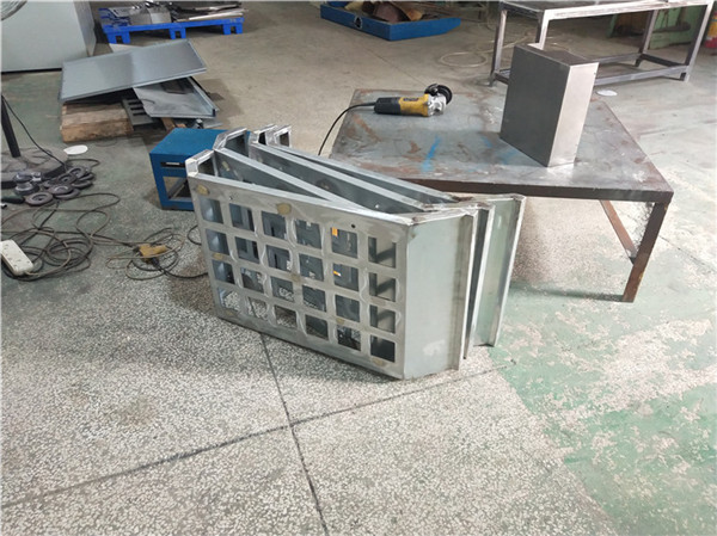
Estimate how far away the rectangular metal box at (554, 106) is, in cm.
220.4
